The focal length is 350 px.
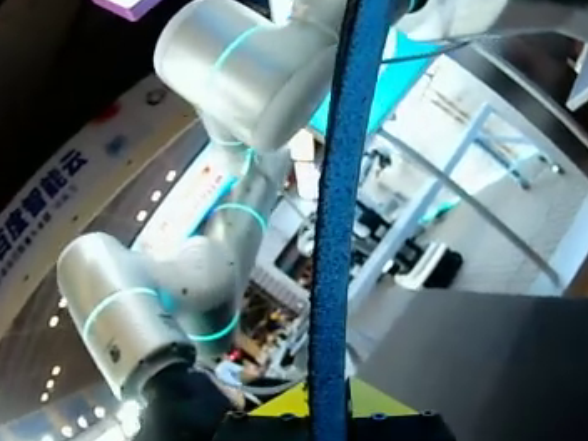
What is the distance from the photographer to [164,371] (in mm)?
277

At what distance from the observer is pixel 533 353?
1.069 ft

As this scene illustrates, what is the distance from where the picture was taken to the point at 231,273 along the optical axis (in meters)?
0.432

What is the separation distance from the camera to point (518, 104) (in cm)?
150.6

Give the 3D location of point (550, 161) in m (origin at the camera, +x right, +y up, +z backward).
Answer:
(1.908, 0.488, -2.132)

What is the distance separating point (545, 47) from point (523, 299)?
1.683 meters

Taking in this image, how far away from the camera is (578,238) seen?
4.369 feet

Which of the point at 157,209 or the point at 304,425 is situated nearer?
the point at 304,425

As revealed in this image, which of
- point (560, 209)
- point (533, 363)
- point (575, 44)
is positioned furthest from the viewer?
point (560, 209)

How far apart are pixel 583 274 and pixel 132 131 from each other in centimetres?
612.2

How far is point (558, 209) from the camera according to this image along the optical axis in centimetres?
176.8

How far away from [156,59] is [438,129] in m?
3.821

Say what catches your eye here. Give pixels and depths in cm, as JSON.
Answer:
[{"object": "insole", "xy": [338, 253], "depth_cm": 6.5}]

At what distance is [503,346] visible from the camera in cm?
39.8

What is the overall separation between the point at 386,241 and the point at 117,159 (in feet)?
15.810

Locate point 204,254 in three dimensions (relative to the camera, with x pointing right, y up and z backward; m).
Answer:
(-0.112, -0.041, -0.431)

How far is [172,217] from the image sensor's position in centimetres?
676.8
